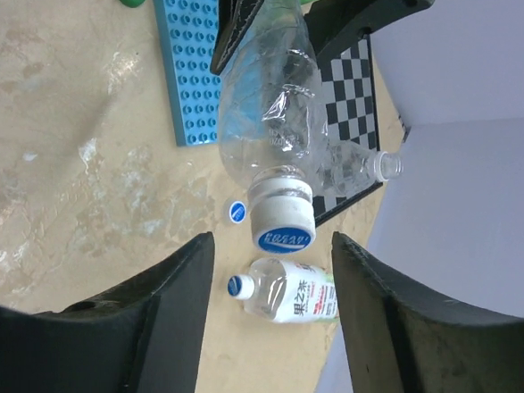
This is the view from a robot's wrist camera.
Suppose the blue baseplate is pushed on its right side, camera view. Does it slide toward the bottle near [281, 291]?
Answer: no
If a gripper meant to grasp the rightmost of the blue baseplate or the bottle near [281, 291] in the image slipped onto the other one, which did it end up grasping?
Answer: the blue baseplate
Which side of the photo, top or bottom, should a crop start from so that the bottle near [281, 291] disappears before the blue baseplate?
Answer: bottom
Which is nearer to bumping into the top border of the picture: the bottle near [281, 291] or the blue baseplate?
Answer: the blue baseplate
